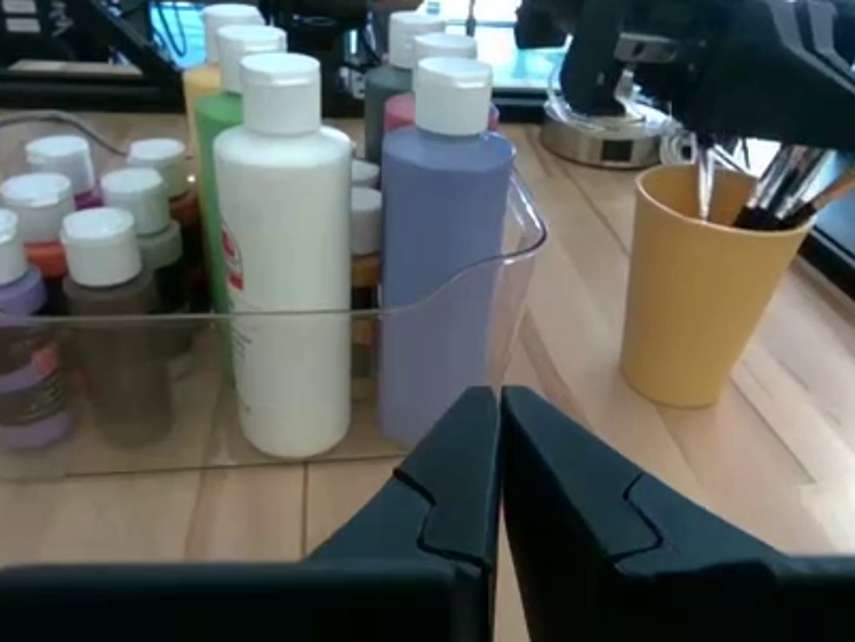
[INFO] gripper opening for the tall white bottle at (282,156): 1.8in.
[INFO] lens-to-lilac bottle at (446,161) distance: 9.5in.
